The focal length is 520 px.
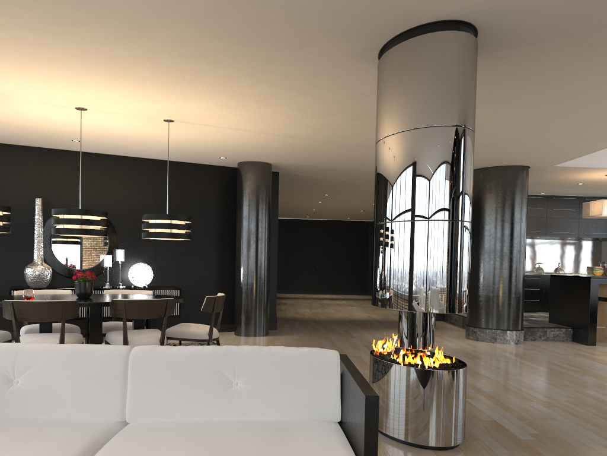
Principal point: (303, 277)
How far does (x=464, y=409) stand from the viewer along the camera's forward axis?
3.47m

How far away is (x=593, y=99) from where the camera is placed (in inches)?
188

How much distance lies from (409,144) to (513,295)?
17.7ft

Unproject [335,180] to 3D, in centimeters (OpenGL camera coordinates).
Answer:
(60, 184, -990)

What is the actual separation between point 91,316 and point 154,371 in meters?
3.28

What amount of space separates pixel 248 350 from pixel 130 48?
267cm

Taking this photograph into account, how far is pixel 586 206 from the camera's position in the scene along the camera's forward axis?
876 centimetres

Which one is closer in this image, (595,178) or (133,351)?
(133,351)

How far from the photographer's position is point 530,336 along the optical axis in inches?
333

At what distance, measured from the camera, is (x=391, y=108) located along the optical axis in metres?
3.56

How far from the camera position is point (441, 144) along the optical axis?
331 cm

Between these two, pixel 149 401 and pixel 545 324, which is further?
pixel 545 324

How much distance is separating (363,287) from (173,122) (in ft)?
46.0

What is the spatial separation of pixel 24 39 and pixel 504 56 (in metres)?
3.47

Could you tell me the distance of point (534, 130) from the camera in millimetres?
5920

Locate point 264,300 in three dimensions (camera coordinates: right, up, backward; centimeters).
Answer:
(-62, -36, -828)

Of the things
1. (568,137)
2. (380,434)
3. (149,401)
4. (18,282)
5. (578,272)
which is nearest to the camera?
(149,401)

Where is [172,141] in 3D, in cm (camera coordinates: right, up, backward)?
(-173, 180, -689)

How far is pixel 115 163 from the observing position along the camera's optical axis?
25.8 ft

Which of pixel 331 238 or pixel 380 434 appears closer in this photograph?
pixel 380 434

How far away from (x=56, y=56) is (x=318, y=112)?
97.0 inches

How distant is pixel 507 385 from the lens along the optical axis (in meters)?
5.28

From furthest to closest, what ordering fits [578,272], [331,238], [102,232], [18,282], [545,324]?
1. [331,238]
2. [578,272]
3. [545,324]
4. [18,282]
5. [102,232]
